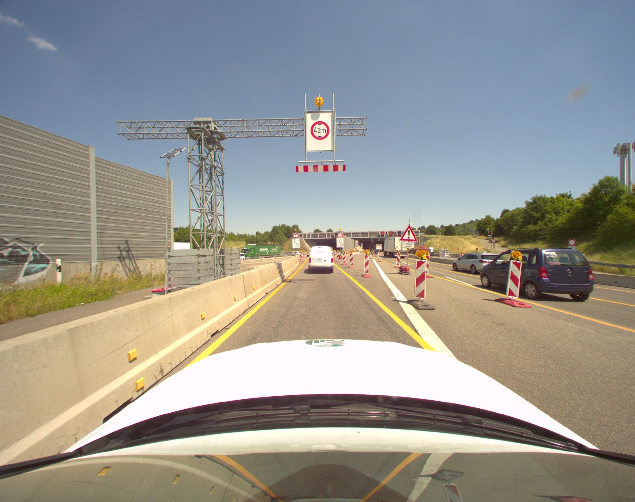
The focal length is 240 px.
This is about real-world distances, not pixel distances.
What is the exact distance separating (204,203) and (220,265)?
3.07m

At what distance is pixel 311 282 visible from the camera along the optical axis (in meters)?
11.2

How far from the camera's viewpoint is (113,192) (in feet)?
37.0

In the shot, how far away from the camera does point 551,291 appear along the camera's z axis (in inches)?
276

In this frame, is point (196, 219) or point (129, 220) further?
point (129, 220)

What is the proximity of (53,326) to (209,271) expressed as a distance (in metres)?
3.90

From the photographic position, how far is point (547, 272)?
23.5 feet

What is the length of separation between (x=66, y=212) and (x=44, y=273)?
8.10 feet

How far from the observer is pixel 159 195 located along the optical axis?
13.5m

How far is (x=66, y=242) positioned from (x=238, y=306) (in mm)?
9416

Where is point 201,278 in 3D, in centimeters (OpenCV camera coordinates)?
(-399, 93, 785)

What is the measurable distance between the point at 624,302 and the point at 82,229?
64.7 ft

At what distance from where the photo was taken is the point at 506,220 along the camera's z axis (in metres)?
75.5

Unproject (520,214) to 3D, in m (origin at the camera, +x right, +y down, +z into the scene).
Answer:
(58.67, -10.34, 70.23)

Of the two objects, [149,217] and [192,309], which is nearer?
[192,309]

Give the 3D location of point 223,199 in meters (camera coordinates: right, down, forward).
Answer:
(-4.44, -2.20, 10.70)

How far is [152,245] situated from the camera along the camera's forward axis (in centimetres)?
1318

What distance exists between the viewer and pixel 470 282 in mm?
11422

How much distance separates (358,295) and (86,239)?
11.7 metres

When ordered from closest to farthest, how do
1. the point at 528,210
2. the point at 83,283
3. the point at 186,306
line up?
the point at 186,306
the point at 83,283
the point at 528,210

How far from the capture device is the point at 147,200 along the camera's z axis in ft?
42.4

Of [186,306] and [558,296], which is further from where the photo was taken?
[558,296]

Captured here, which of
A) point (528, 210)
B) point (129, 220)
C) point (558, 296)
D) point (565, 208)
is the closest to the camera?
point (558, 296)
